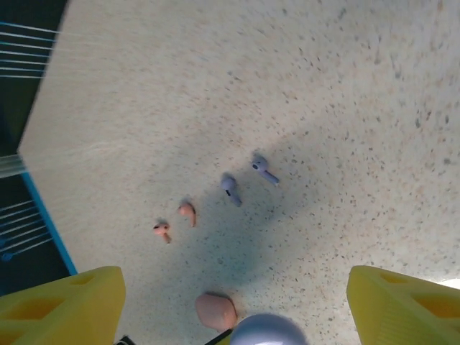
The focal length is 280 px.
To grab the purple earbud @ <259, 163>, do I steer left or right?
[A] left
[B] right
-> [B] right
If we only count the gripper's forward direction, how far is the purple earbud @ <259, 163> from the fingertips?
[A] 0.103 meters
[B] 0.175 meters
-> [B] 0.175 meters
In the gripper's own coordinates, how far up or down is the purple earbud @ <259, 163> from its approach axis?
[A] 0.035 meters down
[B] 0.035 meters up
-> [A] 0.035 meters down
